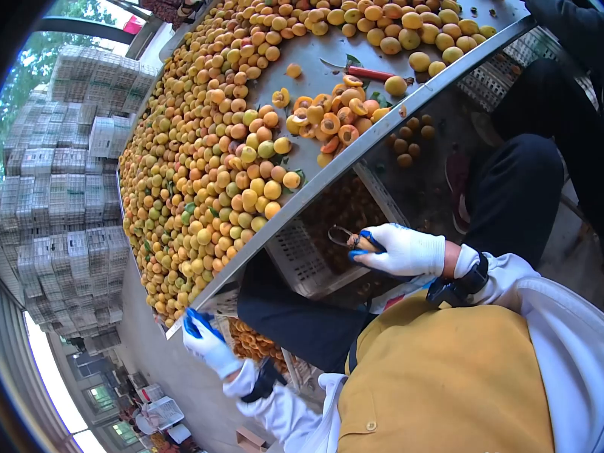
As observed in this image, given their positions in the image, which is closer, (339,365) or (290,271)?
(339,365)

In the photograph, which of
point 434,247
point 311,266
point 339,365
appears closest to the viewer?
point 434,247

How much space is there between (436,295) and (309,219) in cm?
64.8

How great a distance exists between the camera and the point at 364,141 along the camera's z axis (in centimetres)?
35.1

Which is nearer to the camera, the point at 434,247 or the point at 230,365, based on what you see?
the point at 434,247

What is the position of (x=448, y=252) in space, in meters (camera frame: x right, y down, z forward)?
(0.190, 0.034, 0.259)

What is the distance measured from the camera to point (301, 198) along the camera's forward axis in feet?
1.345

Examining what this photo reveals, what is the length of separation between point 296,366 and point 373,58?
3.128 ft

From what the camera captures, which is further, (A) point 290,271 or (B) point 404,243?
(A) point 290,271

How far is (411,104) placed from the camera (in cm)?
30.1

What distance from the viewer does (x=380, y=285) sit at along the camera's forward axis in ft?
2.691

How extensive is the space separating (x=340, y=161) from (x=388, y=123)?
0.104 meters

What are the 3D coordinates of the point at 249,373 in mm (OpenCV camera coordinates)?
(-99, 256, 341)

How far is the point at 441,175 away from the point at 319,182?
1.684 ft

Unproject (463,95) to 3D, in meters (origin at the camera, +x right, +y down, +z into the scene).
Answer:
(0.558, -0.478, 0.577)

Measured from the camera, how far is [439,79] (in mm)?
272

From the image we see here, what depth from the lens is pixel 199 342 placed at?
33.7cm

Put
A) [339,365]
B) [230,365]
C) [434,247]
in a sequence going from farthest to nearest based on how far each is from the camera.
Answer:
[339,365]
[230,365]
[434,247]

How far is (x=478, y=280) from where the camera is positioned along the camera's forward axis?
23.8cm

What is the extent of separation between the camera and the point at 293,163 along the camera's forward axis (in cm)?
48.3

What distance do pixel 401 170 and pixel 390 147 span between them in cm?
8.9

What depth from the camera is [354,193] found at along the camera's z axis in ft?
2.485

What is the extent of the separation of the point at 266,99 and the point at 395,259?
0.470 m
